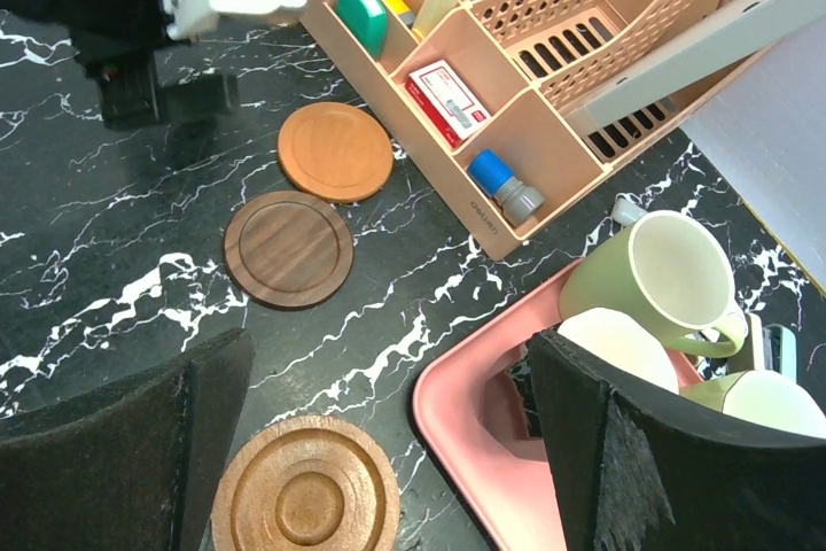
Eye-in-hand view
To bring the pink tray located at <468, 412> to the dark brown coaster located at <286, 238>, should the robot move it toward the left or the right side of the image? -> Left
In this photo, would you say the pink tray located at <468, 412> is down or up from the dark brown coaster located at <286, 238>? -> Down
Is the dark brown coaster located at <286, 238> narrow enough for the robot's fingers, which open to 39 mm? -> Nope
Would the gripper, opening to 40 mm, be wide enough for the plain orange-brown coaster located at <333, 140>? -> Nope
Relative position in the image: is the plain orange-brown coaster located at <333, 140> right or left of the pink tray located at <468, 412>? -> Left
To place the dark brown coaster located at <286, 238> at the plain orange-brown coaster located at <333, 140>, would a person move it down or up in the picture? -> Up
